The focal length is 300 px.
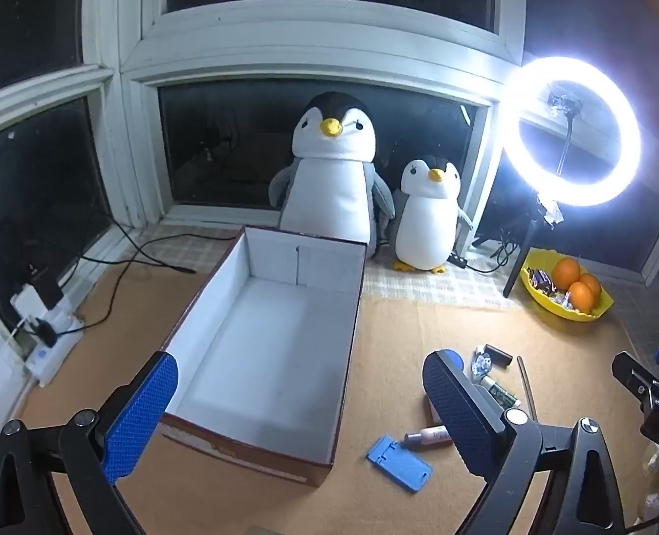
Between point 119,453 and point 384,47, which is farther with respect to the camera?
point 384,47

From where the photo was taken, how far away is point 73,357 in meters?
0.317

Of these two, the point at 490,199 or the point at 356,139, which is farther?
the point at 490,199

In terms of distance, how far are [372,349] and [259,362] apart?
159mm

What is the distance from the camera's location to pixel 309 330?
0.427 m

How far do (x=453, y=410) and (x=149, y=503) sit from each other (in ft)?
1.086

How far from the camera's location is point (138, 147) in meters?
0.499

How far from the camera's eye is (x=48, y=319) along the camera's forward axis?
29.5cm

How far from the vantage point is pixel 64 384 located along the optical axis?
279mm

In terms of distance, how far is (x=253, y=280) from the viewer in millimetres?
497

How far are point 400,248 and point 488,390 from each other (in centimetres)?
29.4

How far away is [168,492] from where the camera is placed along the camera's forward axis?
0.721 feet

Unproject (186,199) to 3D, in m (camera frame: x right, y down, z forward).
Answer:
(-0.337, -0.164, 0.643)

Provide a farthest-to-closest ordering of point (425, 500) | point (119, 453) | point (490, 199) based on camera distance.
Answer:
1. point (490, 199)
2. point (425, 500)
3. point (119, 453)

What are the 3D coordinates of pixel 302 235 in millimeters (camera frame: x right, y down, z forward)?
(-39, -47, 438)

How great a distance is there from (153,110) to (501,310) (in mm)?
796

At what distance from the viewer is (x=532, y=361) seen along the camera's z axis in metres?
0.406
